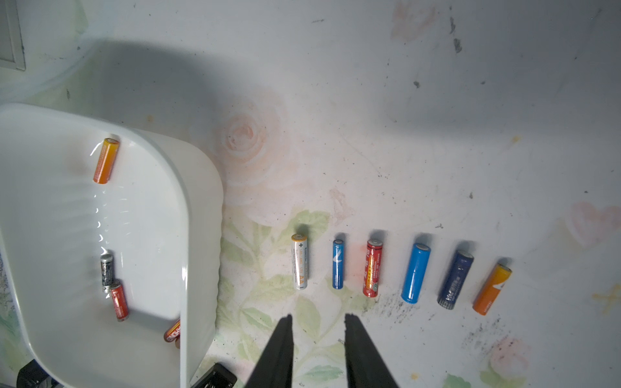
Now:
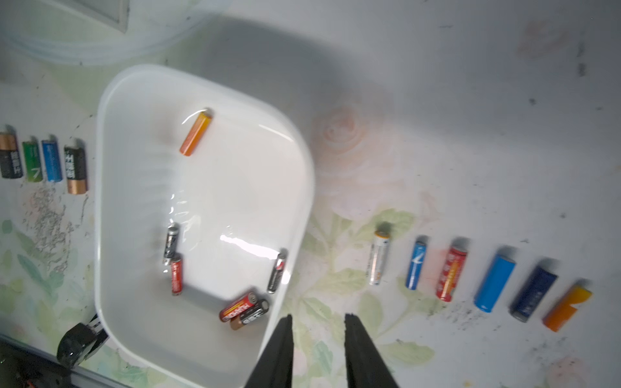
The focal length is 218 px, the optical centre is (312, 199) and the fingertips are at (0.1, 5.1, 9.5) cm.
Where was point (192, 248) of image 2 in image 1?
[129, 272]
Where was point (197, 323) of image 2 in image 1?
[144, 346]
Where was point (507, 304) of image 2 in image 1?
[435, 292]
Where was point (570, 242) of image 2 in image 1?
[484, 222]
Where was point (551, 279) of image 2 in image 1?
[468, 262]
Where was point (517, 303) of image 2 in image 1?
[443, 290]
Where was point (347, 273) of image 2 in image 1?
[278, 279]
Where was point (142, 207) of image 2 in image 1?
[65, 240]
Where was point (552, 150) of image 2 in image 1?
[446, 132]
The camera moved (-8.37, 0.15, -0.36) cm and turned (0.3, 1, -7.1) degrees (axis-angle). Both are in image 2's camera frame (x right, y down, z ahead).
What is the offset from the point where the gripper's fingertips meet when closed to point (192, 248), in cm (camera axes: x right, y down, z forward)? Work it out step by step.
Match in image 1: (129, 272)
Lens distortion: small
Without the rotation = (129, 272) rotated by (-0.3, -1, 7.1) degrees = (114, 251)
Shift in x = 114 - 192 = -78 px
Pixels from centre = 114 - 312 = -198 px
Depth = (focal length * move right - pixels from centre * move ahead) / shift = (218 * (-8.37) - (-198) * (-0.36)) / (-78) = (-1824.66 - 71.28) / (-78) = -1895.94 / (-78) = 24.3 cm
Right of the camera ~ -13.4 cm
Down from the camera ~ 5.0 cm
From the fingertips = (right, down, depth) - fingertips = (-13.4, 5.0, 24.3) - (0.1, 5.1, 9.5) = (-13.5, -0.1, 14.8) cm
Would the fingertips close on that exact spot? no
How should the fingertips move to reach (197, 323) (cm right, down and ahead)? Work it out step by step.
Match in image 1: (144, 346)
Lens distortion: small
Without the rotation = (144, 346) rotated by (-0.3, -1, 7.1) degrees = (120, 327)
Shift in x = 120 - 197 = -77 px
Pixels from centre = 120 - 312 = -192 px
Depth = (focal length * move right - pixels from centre * move ahead) / shift = (218 * (-8.37) - (-192) * (-0.36)) / (-77) = (-1824.66 - 69.12) / (-77) = -1893.78 / (-77) = 24.6 cm
Right of the camera ~ -13.1 cm
Down from the camera ~ 13.1 cm
From the fingertips = (right, down, depth) - fingertips = (-13.1, 13.1, 24.6) - (0.1, 5.1, 9.5) = (-13.2, 8.0, 15.1) cm
Would the fingertips close on that exact spot? no
